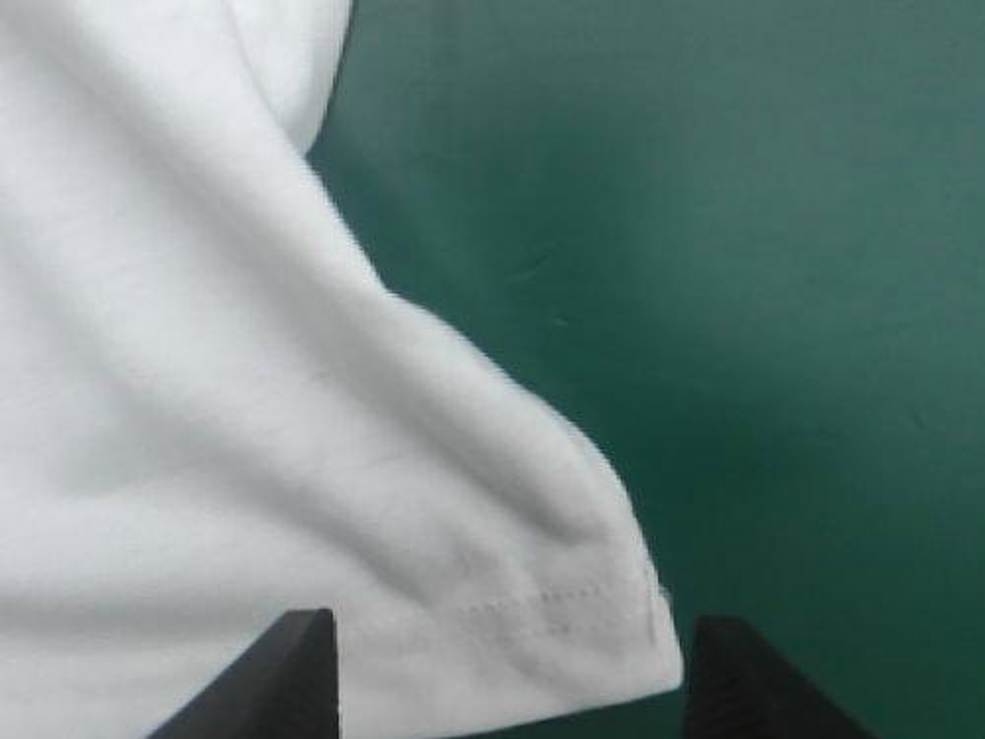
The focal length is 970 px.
- wrist cam up-down from the gripper axis to the T-shirt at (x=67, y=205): 5.2 cm up
- the T-shirt side-to-side offset relative to the gripper: 6.7 cm to the left
